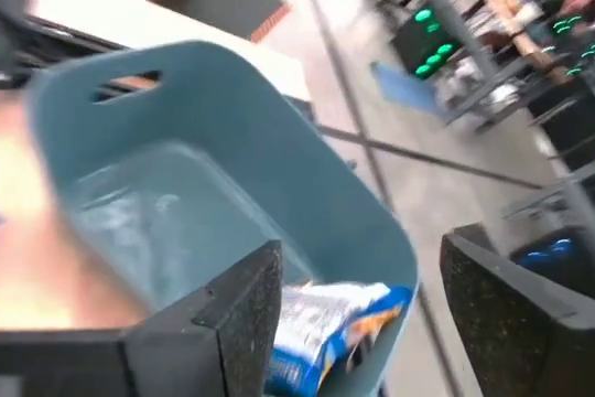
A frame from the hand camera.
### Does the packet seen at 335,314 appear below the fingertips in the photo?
Yes.

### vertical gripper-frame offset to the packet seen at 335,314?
The gripper's vertical error to the packet seen at 335,314, expressed in its own frame, is 11 cm down.

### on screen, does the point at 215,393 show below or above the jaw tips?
In the image, the point at 215,393 is below the jaw tips.

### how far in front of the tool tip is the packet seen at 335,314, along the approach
The forward distance from the fingertips along the gripper's axis to the packet seen at 335,314 is 11 cm.

